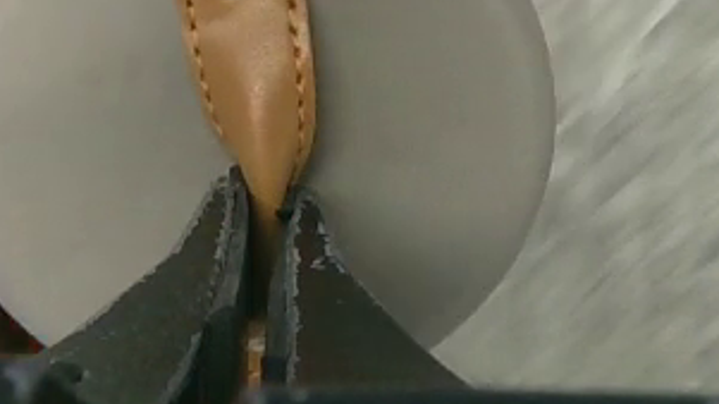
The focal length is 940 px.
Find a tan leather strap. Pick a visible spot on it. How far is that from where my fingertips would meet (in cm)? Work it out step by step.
Where the fingertips would meet: at (274, 203), depth ≈ 14.9 cm
Tan leather strap: at (244, 15), depth ≈ 13.9 cm
Forward = object depth − fingertip depth = 13.9 − 14.9 = -1.0 cm
Right of the fingertips ≈ -0.4 cm
Down from the fingertips ≈ -2.9 cm
Straight-line distance = √(forward² + right² + down²) = √((-1.0)² + (-0.4)² + (-2.9)²) = 3.1 cm
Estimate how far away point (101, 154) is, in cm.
15.1
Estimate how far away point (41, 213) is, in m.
0.155
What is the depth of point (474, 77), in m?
0.153
